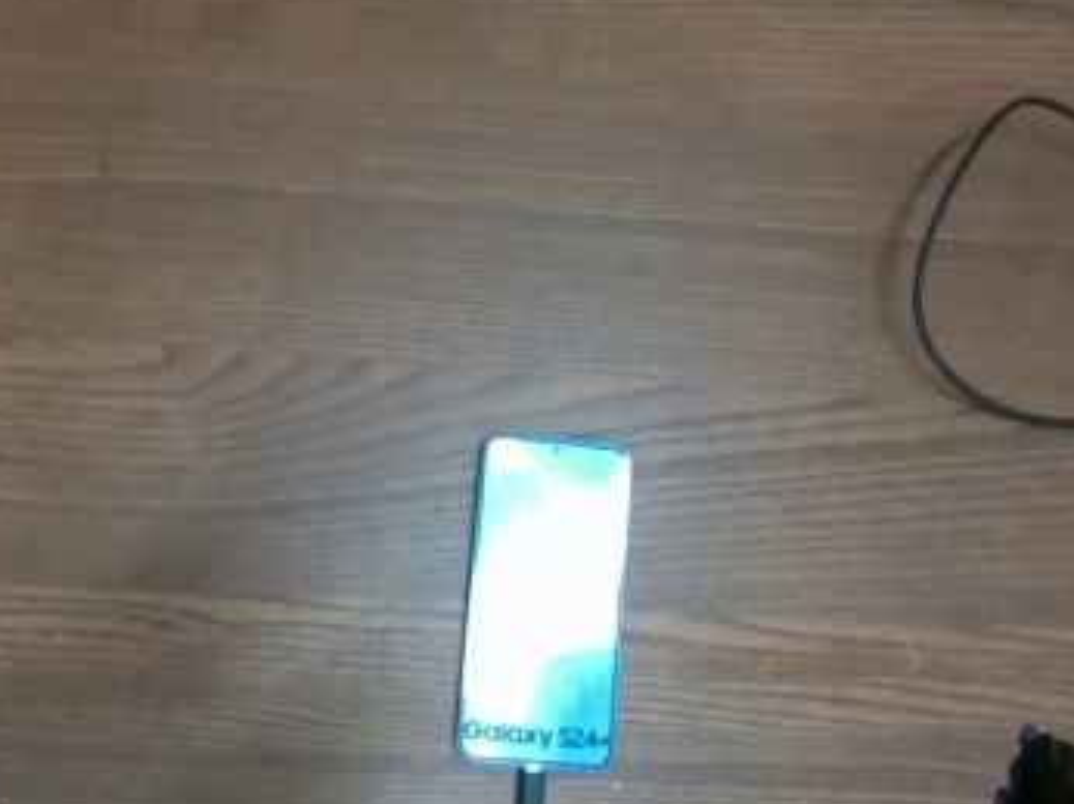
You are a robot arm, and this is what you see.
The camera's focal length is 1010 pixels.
How long do you think the phone at (544, 591) is? Answer in a sentence. Answer: I'd guess 15.8cm.
